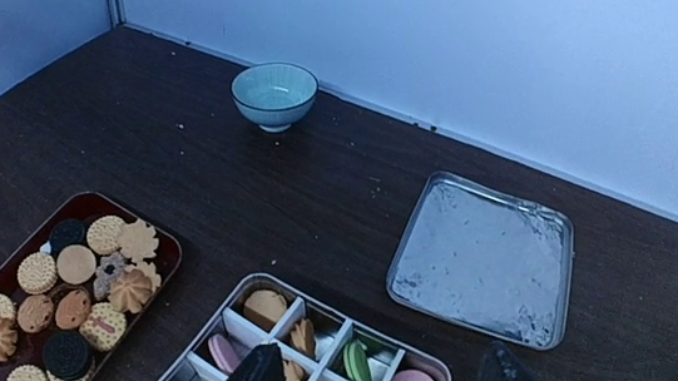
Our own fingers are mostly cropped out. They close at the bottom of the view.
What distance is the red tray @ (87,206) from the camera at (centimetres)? The red tray sits about 39.4 centimetres away.
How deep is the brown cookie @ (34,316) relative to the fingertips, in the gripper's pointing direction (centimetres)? Roughly 12.9 centimetres ahead of the tips.
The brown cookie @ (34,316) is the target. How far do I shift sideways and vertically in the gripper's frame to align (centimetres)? In the gripper's frame, pointing the fingers straight at the brown cookie @ (34,316) calls for a shift of 31.8 centimetres left and 18.0 centimetres down.
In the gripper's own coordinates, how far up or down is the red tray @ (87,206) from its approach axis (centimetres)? In the gripper frame, the vertical correction needed to align with the red tray @ (87,206) is 14.1 centimetres down.
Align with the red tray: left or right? The answer is left.
